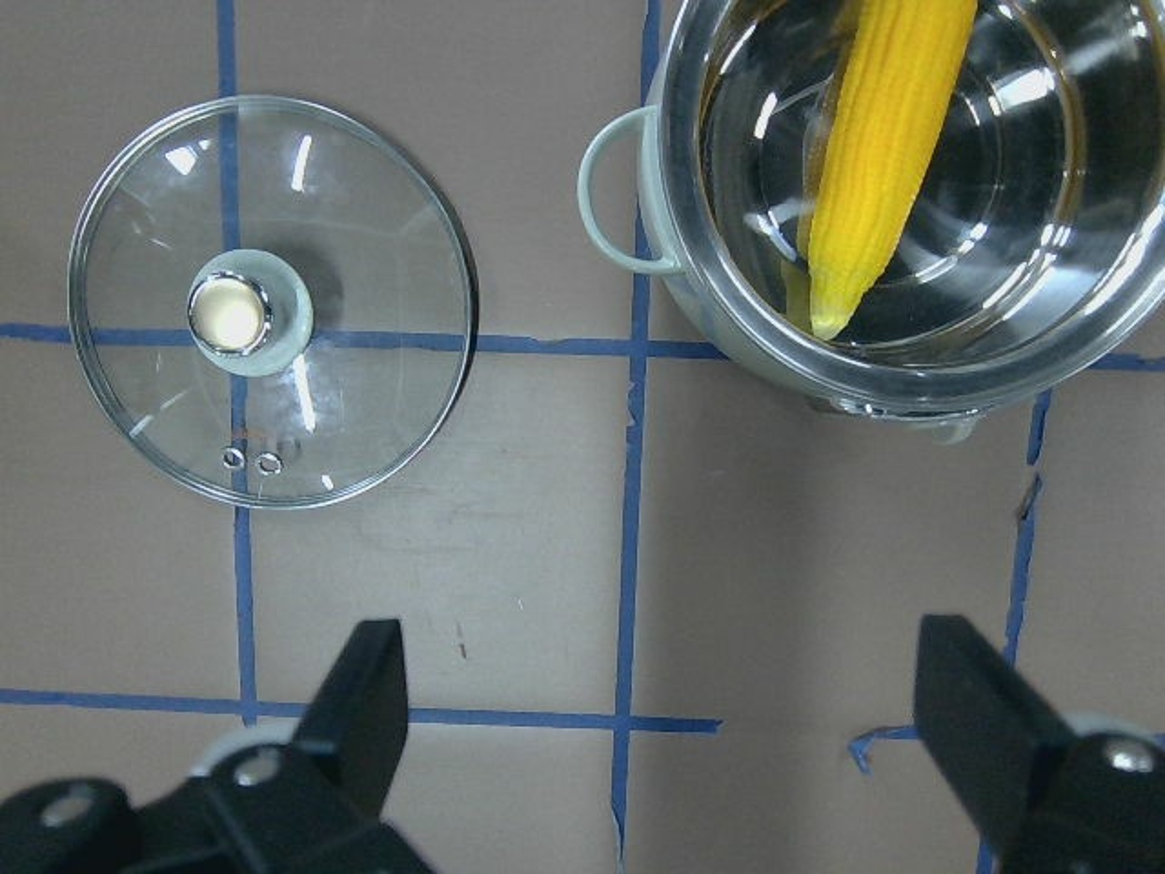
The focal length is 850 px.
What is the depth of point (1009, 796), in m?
0.112
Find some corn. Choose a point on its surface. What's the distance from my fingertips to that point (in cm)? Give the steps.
Where the fingertips would meet: at (658, 640), depth ≈ 15.9 cm
Corn: at (881, 146), depth ≈ 39.6 cm
Ahead = object depth − fingertip depth = 39.6 − 15.9 = 23.7 cm
Right of the fingertips ≈ 12.1 cm
Down from the fingertips ≈ -17.2 cm
Distance = √(ahead² + right² + down²) = √(23.7² + 12.1² + (-17.2)²) = 31.7 cm
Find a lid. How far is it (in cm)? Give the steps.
Pixel: (364, 275)
Edge pixels: (272, 95), (272, 508)
Size in pixels = 508 − 95 = 413 px
Actual size ≈ 23.9 cm
Depth = focal length × actual size ÷ size in pixels = 850 × 23.9 ÷ 413 = 49.2 cm
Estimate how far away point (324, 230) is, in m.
0.492
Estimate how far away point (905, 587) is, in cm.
52.1
